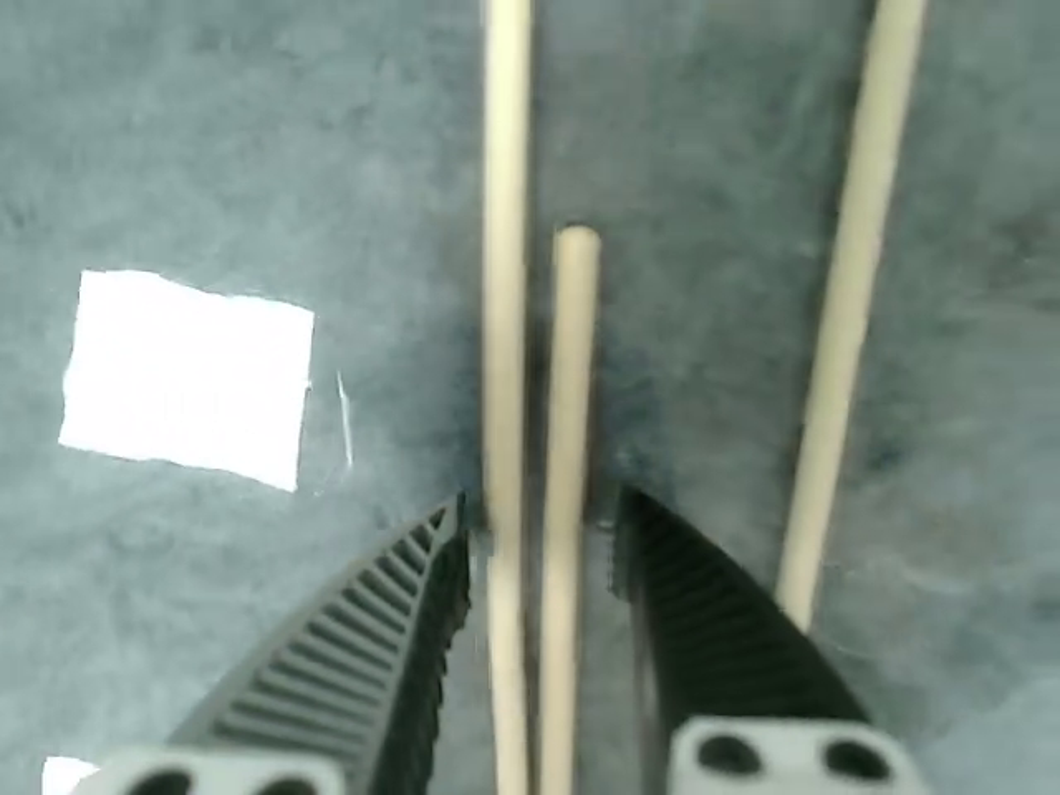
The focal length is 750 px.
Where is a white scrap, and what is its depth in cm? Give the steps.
Pixel: (184, 376)
Edge pixels: (71, 352), (303, 398)
Size in pixels = sqrt((303 - 71)**2 + (398 - 352)**2) = 237 px
Physical size ~ 3.3 cm
Depth = focal length * physical size / size in pixels = 750 * 3.3 / 237 = 10.4 cm
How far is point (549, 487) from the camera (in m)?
0.117
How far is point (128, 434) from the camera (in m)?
0.112
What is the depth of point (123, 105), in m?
0.095
